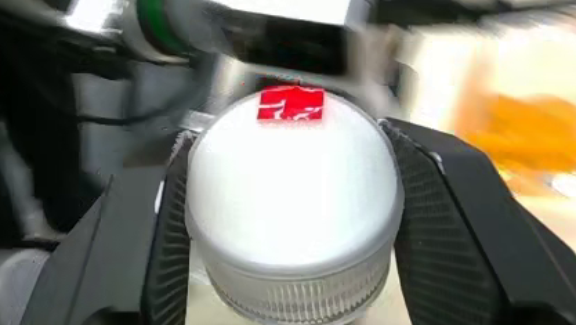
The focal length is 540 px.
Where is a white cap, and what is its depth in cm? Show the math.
Location: (293, 205)
Opposite edges: (187, 199), (400, 219)
Size in the image = sqrt((400 - 187)^2 + (219 - 199)^2) = 214 px
Actual size ≈ 3.3 cm
Depth = focal length * actual size / size in the image = 540 * 3.3 / 214 = 8.3 cm
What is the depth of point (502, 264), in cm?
6.1
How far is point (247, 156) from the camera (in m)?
0.09
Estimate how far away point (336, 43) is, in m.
0.17
